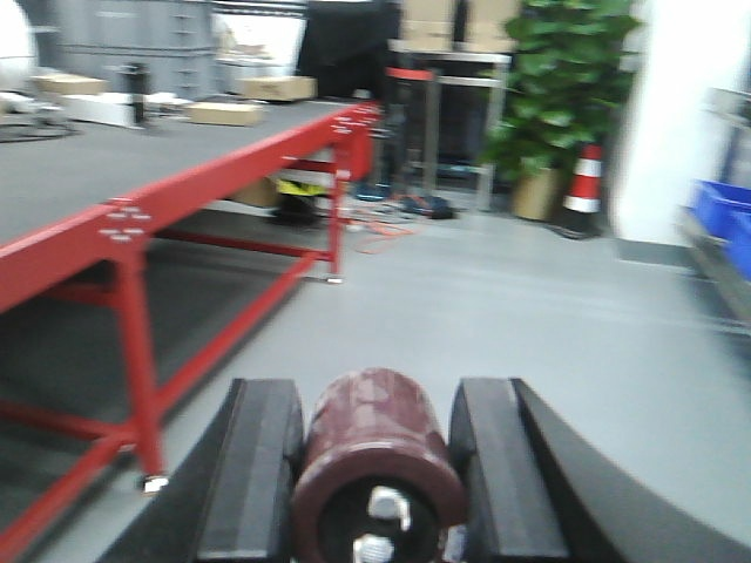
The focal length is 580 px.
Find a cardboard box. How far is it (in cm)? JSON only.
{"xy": [270, 88], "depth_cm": 244.2}
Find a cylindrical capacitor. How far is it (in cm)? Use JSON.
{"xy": [379, 492], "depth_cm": 9.5}
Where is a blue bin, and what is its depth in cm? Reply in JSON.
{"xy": [718, 199], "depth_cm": 231.0}
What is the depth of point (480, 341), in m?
2.118
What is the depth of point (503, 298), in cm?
243.5
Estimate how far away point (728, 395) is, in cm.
184.0
